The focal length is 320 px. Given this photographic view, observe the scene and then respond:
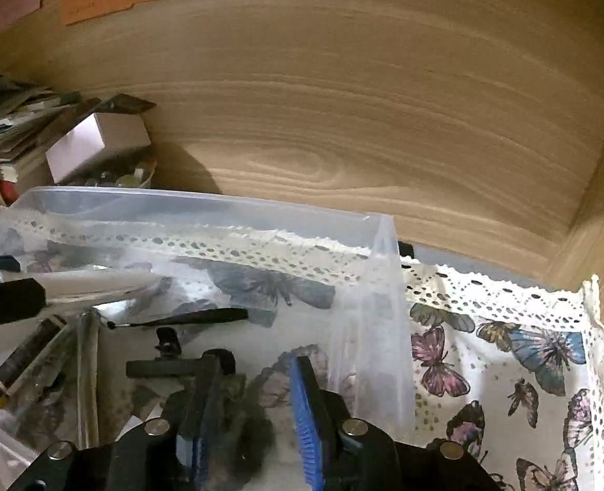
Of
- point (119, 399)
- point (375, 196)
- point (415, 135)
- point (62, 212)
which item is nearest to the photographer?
point (119, 399)

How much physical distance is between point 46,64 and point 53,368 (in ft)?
1.034

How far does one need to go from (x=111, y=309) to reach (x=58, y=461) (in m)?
0.159

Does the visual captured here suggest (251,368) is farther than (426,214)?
No

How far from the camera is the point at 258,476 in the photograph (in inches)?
4.91

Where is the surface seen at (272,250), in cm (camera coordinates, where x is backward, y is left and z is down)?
(-24.1, 2.2, 0.4)

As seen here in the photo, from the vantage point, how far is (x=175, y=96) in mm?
252

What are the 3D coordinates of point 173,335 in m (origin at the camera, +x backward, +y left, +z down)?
(-0.165, 0.071, 0.050)

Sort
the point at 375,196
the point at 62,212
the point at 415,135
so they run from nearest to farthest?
the point at 62,212 < the point at 415,135 < the point at 375,196

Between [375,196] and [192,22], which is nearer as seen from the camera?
[192,22]

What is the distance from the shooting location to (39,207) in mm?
186

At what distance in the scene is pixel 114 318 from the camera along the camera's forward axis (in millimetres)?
183

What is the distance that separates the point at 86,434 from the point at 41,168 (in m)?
0.236

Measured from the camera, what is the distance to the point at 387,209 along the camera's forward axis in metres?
0.292

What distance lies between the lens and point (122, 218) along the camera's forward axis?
0.212 m

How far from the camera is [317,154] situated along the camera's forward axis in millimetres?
272

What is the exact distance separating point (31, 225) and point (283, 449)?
0.807 ft

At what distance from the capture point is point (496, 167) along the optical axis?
0.801 ft

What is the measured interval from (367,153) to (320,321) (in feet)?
0.484

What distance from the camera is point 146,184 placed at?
25.2cm

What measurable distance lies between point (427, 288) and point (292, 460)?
0.161 meters

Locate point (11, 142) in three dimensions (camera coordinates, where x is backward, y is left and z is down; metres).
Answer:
(-0.174, 0.231, -0.099)

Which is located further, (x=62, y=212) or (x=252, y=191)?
(x=252, y=191)
